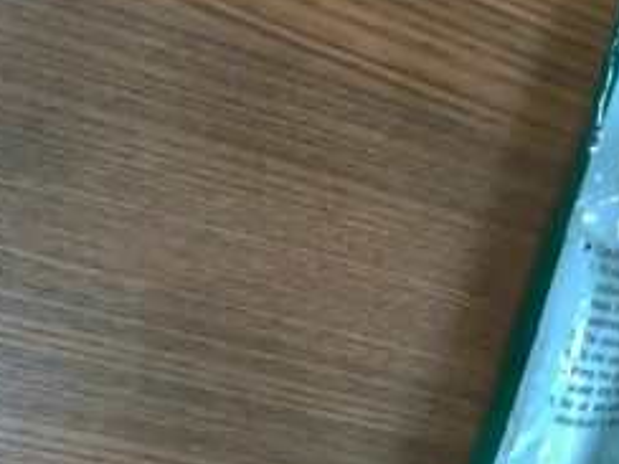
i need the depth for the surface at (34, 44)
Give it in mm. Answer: 156
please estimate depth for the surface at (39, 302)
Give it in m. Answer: 0.170
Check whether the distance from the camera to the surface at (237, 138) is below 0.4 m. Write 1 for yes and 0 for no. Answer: 1
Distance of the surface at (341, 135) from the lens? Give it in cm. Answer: 16.5
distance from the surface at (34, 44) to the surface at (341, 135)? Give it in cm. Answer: 6.0
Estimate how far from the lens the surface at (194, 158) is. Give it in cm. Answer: 16.4
